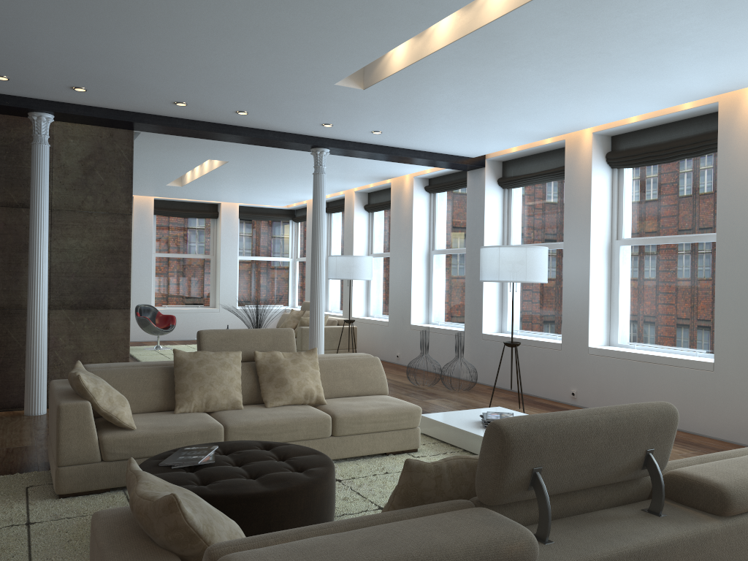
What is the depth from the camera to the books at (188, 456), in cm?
352.1
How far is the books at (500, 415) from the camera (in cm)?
529.9
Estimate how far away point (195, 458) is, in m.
3.504
